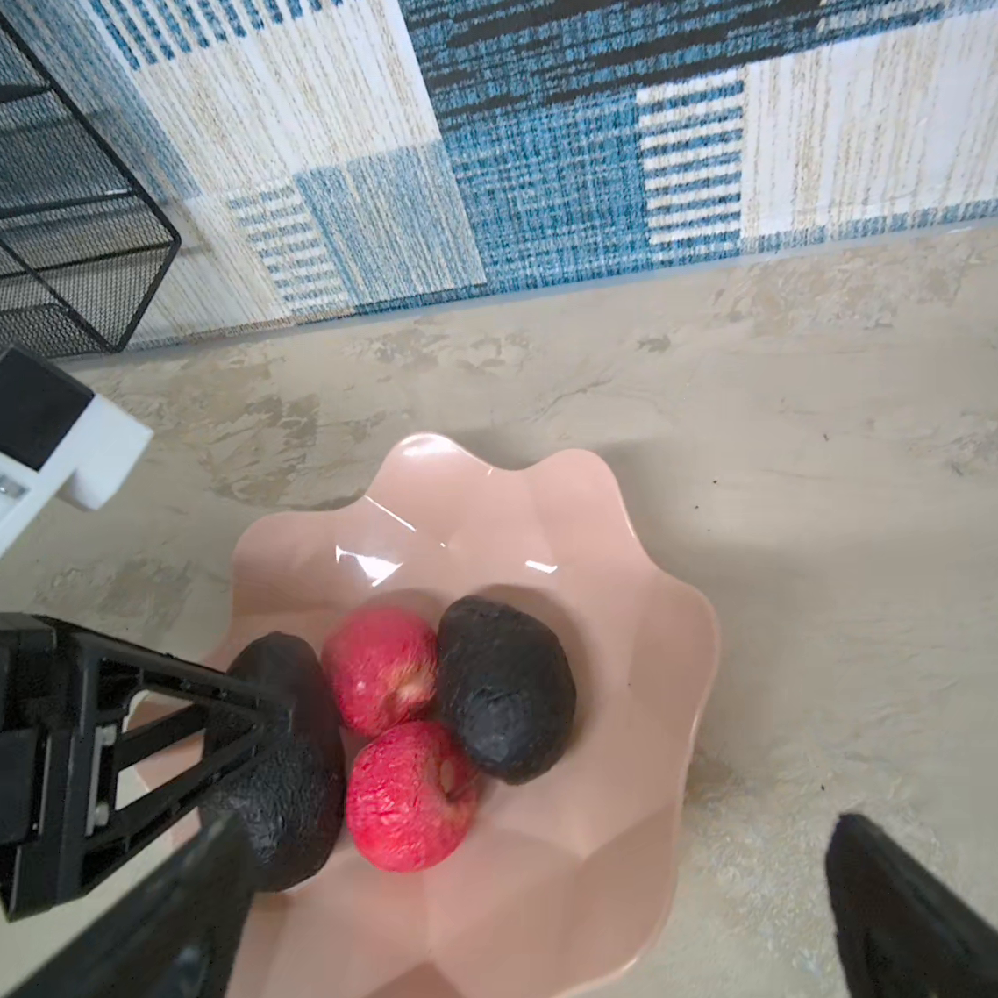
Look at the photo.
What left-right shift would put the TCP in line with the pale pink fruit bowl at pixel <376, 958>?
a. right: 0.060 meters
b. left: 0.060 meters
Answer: b
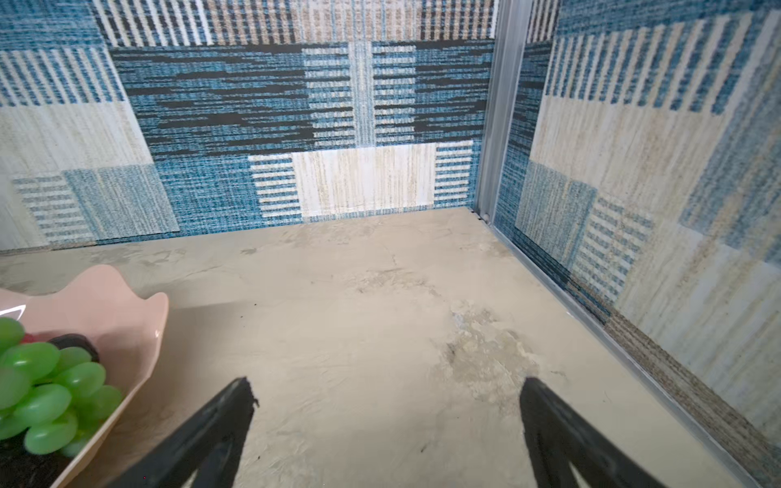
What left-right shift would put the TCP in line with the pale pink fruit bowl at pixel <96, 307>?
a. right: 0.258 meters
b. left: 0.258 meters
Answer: b
